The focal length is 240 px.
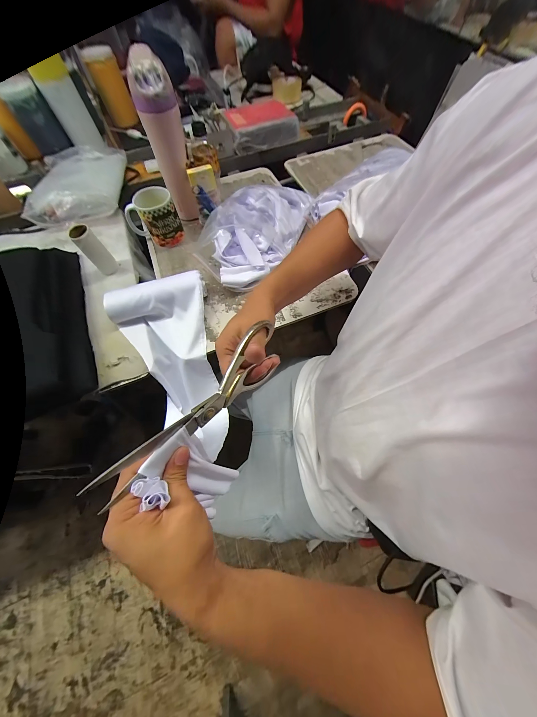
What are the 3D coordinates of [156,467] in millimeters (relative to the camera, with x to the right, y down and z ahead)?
(-100, 98, 212)

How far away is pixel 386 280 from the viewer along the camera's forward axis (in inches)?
10.99

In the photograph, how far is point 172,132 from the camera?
1.578 ft

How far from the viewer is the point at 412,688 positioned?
182mm

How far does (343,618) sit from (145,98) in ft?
2.577

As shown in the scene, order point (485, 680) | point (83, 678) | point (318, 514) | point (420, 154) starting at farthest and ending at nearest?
point (83, 678), point (318, 514), point (420, 154), point (485, 680)

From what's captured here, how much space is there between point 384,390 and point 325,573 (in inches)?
39.61

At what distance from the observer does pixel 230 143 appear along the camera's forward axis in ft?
2.357

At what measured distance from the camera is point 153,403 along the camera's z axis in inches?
46.68

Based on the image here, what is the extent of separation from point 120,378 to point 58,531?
1.099 meters

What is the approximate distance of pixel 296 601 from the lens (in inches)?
8.35

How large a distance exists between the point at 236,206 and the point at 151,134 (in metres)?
0.218

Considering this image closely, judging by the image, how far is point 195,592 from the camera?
18.2 centimetres

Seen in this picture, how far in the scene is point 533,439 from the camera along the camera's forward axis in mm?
140

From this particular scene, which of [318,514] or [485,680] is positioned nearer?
[485,680]

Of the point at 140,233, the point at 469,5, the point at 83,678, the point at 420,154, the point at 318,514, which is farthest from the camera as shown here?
the point at 469,5

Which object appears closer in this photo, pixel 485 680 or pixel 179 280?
pixel 485 680

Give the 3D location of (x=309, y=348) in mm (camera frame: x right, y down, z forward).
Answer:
(236, -60, 1361)

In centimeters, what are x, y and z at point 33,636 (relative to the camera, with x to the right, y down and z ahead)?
(-85.8, 101.3, 86.5)

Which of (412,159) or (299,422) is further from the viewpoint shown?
(299,422)

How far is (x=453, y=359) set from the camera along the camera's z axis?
7.46 inches

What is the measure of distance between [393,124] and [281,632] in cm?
162.6

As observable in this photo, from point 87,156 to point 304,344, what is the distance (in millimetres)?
1105
